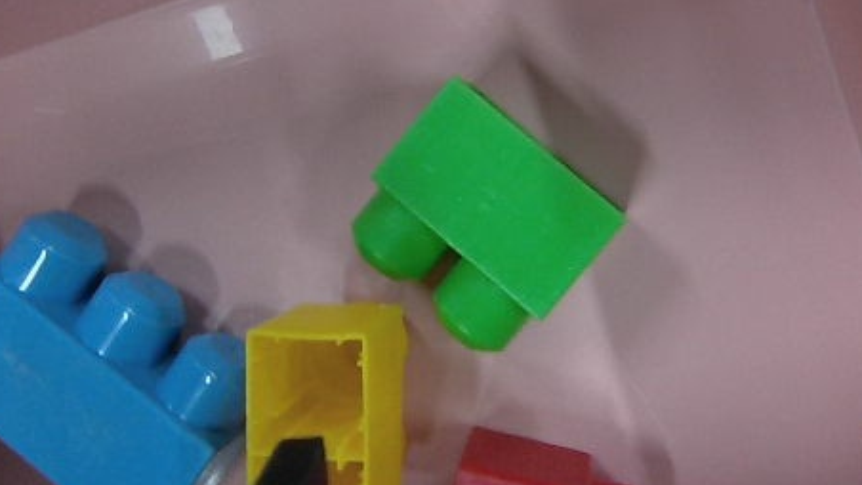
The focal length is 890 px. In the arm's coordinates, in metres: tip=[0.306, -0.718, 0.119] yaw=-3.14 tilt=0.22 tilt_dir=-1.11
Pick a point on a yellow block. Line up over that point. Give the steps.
Yellow block: pixel (325, 363)
Where the gripper would land: (603, 350)
Offset right in the image ≈ -0.076 m
Offset up in the image ≈ 0.002 m
Image right, in the arm's axes = (cos(yaw), sin(yaw)) = (cos(-3.14), sin(-3.14)) = (-1.000, -0.002)
Image up, in the arm's axes = (-sin(yaw), cos(yaw)) = (0.002, -1.000)
Move = offset right · image right + offset up · image up = -0.076 · (-1.000, -0.002) + 0.002 · (0.002, -1.000) = (0.076, -0.002) m
New position = tip + move = (0.306, -0.718) + (0.076, -0.002) = (0.382, -0.720) m
Length of the move = √(0.076² + (-0.002)²) = 0.076 m
Already lined up (within 0.02 m)? 0.076 ≥ 0.02, so no
